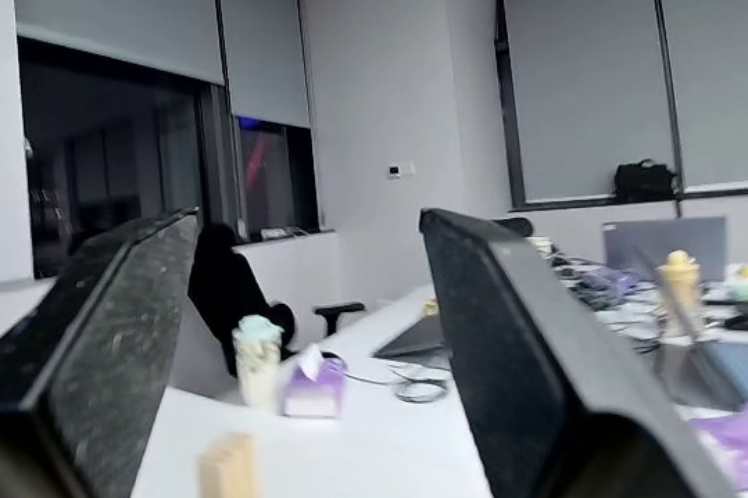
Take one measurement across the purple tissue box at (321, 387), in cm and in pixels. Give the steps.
Real size ≈ 9.7 cm
Endpoints: (286, 386), (343, 389)
Size in pixels = sqrt((343 - 286)^2 + (389 - 386)^2) = 57 px
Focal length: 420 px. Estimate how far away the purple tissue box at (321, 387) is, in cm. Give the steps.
Distance from the camera = focal length * real size / size in pixels = 420 * 9.7 / 57 = 71.5 cm
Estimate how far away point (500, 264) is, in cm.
6.7
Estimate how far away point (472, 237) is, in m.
0.074
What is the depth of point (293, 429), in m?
0.664
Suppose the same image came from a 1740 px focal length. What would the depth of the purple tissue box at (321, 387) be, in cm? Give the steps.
Distance from the camera = focal length * real size / size in pixels = 1740 * 9.7 / 57 = 296.1 cm
